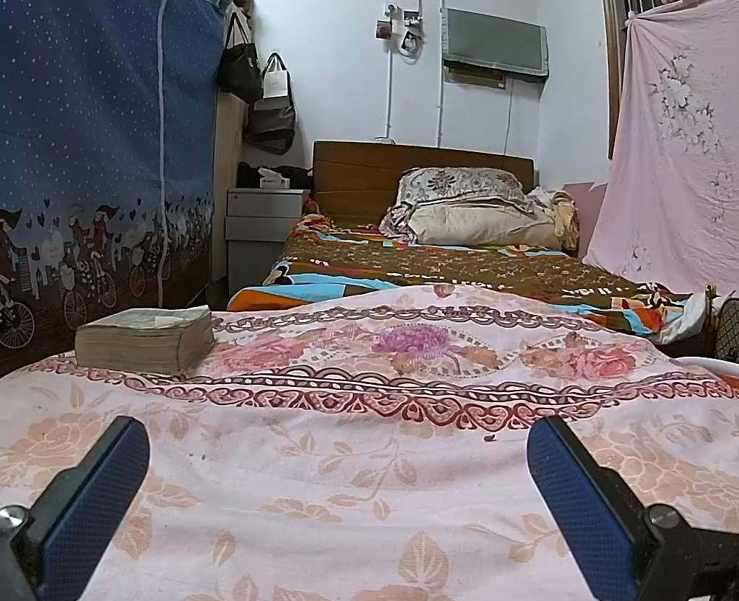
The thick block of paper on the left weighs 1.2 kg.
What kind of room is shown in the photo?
A bedroom
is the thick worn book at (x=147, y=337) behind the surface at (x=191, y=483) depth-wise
yes
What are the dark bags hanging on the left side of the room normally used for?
They are used for carrying personal belongings.
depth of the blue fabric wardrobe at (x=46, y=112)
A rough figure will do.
0.7 m
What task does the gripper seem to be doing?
Possibly approaching the thick paper block
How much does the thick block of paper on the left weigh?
It weighs 1.2 kg.
